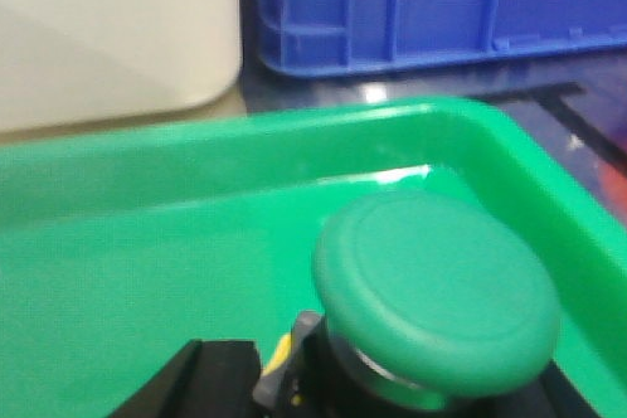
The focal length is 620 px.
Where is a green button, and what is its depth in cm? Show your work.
Position in the image: (428, 285)
Endpoints: (318, 244), (555, 339)
Size in the image = sqrt((555 - 318)**2 + (339 - 244)**2) = 255 px
True size ~ 3.6 cm
Depth = focal length * true size / size in the image = 620 * 3.6 / 255 = 8.8 cm
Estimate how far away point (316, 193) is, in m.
0.289
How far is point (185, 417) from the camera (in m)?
0.092
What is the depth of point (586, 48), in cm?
42.5
